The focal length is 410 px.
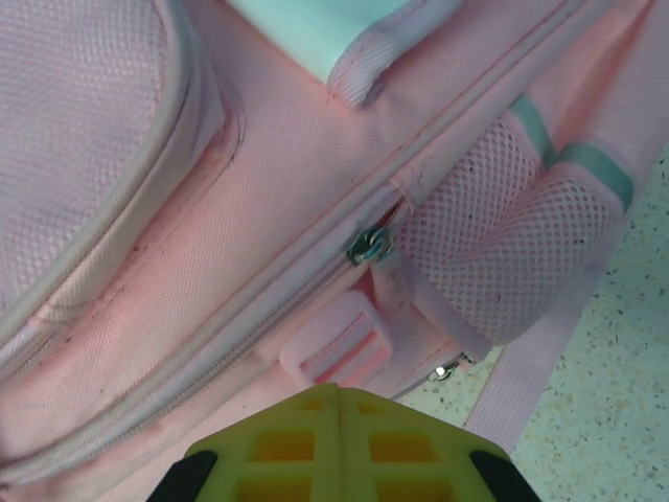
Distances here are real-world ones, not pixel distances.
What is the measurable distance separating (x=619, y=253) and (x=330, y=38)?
0.191m

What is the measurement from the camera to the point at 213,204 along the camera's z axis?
0.101 metres

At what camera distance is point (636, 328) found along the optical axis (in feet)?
0.670

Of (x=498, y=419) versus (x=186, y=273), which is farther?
(x=498, y=419)

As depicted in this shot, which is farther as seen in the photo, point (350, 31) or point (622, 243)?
point (622, 243)

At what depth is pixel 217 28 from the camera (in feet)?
0.367

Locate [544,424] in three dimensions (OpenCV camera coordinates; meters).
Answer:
(0.104, 0.084, 0.203)

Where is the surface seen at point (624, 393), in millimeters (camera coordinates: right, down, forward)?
(143, 69, 201)

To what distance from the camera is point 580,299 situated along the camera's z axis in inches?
8.18

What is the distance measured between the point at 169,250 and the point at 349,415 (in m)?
0.060

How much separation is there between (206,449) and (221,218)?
0.055 metres

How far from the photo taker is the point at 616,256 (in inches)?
8.24

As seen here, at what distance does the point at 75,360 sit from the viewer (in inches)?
3.98

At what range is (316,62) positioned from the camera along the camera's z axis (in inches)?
4.06

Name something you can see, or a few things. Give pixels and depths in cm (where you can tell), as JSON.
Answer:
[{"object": "mesh side pocket", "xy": [502, 263]}, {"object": "pink strap", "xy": [533, 378], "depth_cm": 20.5}, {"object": "pink buckle", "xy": [337, 339]}]

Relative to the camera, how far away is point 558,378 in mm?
205
